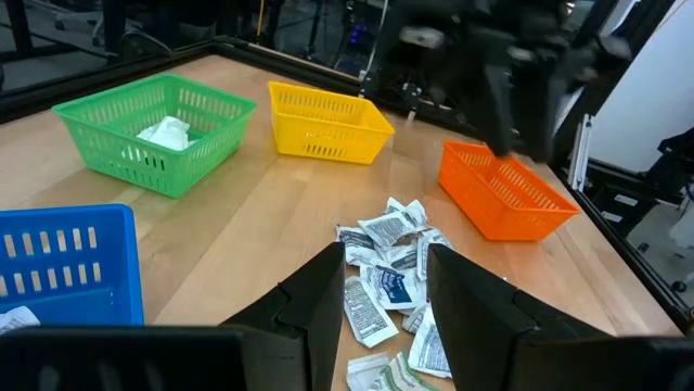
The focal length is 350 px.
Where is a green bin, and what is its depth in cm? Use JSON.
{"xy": [169, 93], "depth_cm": 39.6}
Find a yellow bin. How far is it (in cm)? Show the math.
Location: (331, 126)
Endpoints: (272, 117), (394, 132)
Span in pixels = √((394 - 272)² + (132 - 117)²) = 123 px
Real span ≈ 14.9 cm
Distance from the camera = focal length · real span / span in pixels = 350 · 14.9 / 123 = 42.4 cm
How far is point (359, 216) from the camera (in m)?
0.366
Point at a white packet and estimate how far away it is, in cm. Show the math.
Location: (374, 329)
Endpoints: (349, 322), (375, 303)
Span in pixels = √((375 - 349)² + (322 - 303)²) = 32 px
Real span ≈ 2.4 cm
Distance from the camera = focal length · real span / span in pixels = 350 · 2.4 / 32 = 26.2 cm
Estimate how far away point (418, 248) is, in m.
0.321
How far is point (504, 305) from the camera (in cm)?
6.6
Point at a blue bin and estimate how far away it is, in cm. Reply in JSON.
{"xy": [68, 246], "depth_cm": 19.7}
